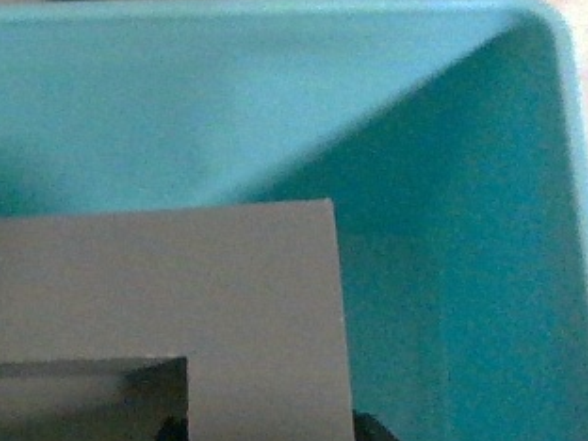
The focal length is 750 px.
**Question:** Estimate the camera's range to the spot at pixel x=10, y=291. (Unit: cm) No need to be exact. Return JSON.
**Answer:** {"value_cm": 9}

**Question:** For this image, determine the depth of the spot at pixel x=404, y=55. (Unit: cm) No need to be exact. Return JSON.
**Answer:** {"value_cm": 18}

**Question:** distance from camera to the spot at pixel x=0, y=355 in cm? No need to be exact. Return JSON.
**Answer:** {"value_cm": 9}

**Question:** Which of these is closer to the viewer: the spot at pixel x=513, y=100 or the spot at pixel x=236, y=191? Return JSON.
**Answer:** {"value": "spot at pixel x=513, y=100"}

